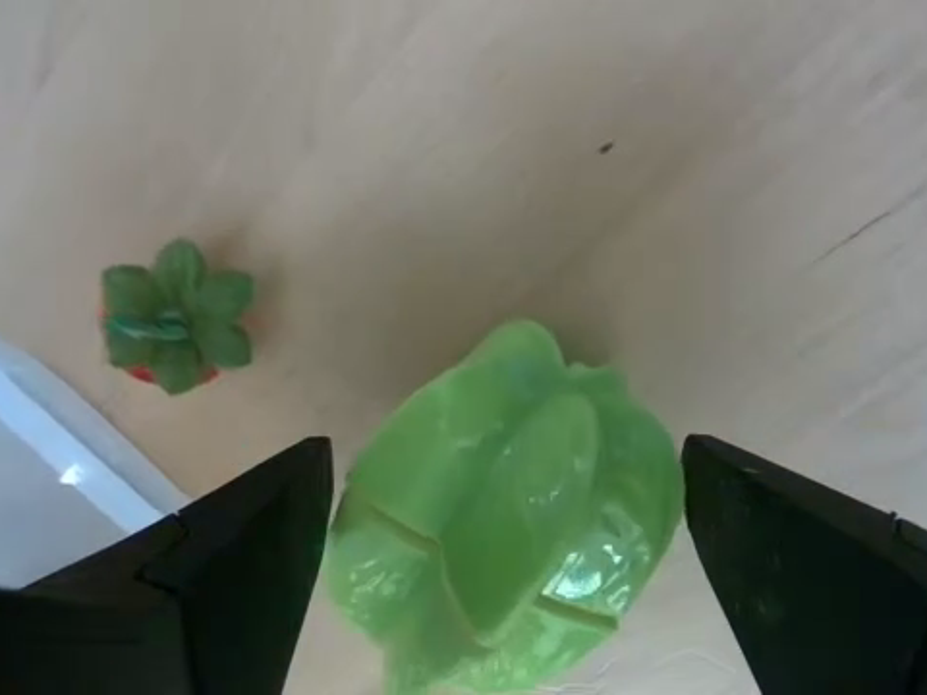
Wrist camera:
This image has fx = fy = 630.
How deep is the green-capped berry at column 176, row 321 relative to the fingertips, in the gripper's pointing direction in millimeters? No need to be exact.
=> 19
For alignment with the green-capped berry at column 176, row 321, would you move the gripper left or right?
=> left
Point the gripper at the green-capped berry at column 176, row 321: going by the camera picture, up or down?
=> up
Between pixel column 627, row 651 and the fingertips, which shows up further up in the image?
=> the fingertips
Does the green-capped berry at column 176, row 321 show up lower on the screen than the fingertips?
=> no
